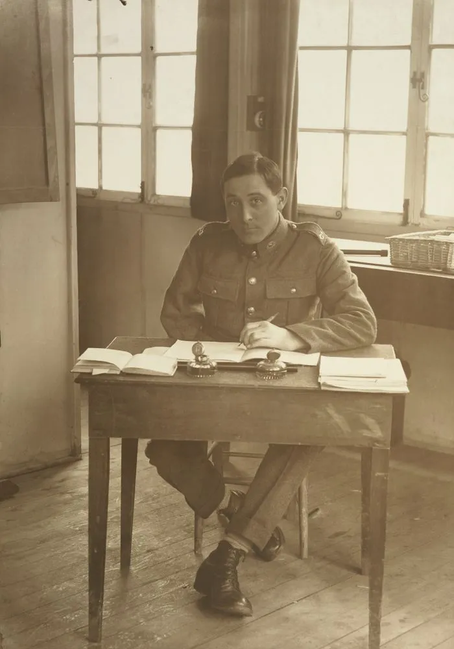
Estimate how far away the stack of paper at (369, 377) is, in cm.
243.4
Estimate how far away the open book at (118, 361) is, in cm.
251.6
